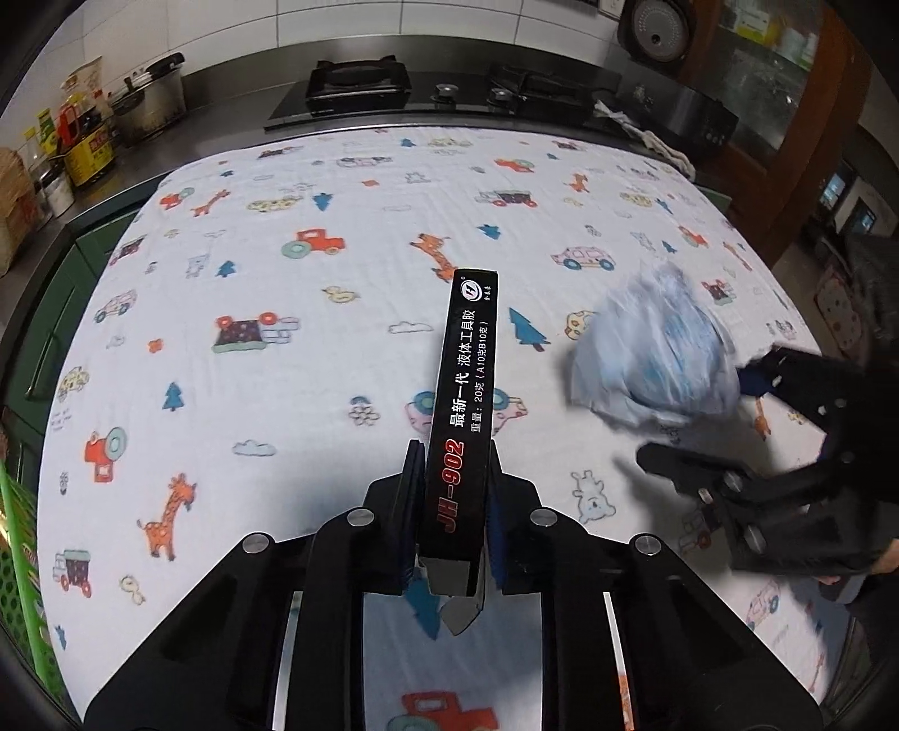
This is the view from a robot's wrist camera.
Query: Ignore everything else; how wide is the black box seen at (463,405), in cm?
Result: about 1.9 cm
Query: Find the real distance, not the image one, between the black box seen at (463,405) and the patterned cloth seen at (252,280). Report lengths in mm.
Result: about 175 mm
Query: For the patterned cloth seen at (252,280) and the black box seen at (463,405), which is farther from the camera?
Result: the patterned cloth
